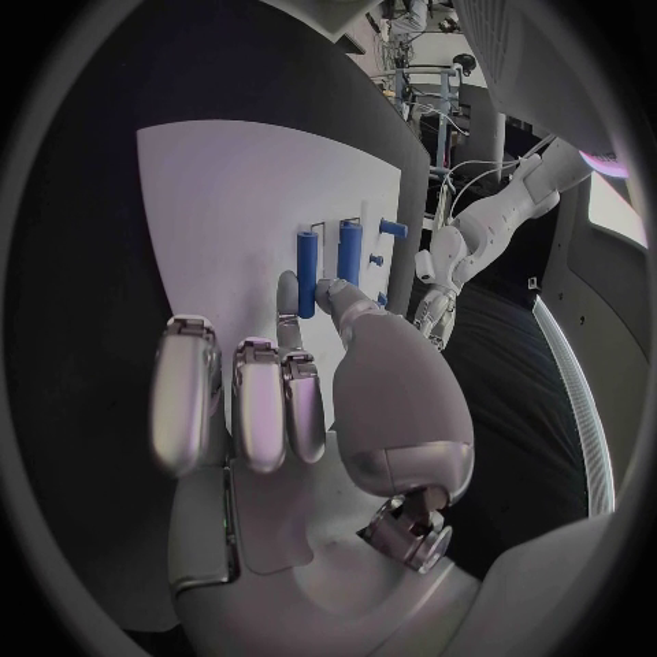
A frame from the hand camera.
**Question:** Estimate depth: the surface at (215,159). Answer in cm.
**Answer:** I'd say 8.2 centimetres.

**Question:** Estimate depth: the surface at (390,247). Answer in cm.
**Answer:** I'd say 35.1 centimetres.

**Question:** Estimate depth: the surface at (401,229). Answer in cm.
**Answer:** I'd say 25.0 centimetres.

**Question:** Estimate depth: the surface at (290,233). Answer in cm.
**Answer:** I'd say 14.8 centimetres.

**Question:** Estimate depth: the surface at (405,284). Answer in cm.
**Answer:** I'd say 57.3 centimetres.

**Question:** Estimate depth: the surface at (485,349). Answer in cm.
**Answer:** I'd say 126.8 centimetres.

